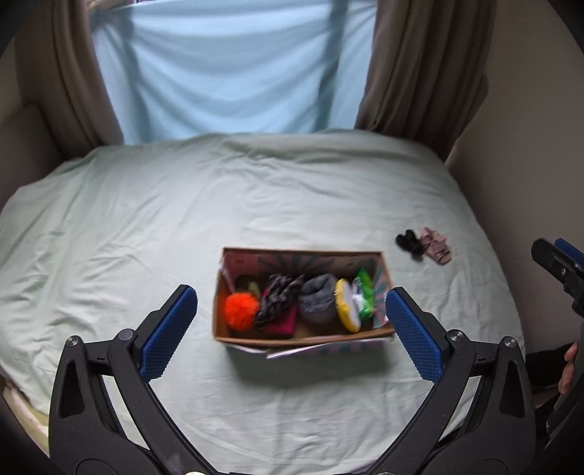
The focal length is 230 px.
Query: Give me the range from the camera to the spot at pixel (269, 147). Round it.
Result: 70 centimeters
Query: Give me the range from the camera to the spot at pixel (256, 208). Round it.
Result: 58 centimeters
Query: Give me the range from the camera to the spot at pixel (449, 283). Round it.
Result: 48 centimeters
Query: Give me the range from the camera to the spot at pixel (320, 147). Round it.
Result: 71 centimeters
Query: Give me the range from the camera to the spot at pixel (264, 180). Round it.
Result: 64 centimeters
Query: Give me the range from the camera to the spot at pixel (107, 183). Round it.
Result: 60 centimeters
